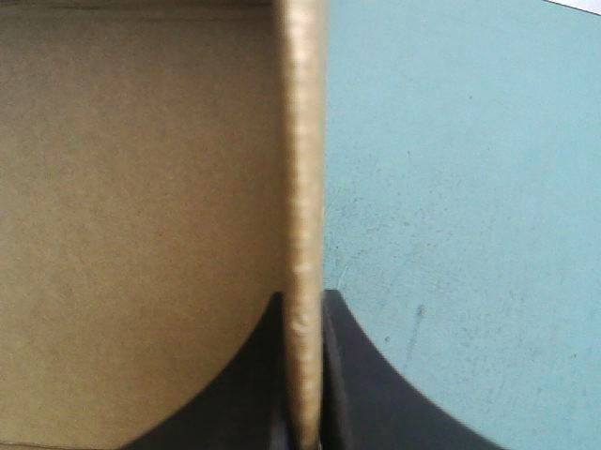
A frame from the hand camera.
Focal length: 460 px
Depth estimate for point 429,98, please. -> 45.5 cm
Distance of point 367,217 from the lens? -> 41.7 cm
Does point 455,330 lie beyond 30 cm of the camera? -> yep
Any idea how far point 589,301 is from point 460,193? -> 14.1 cm
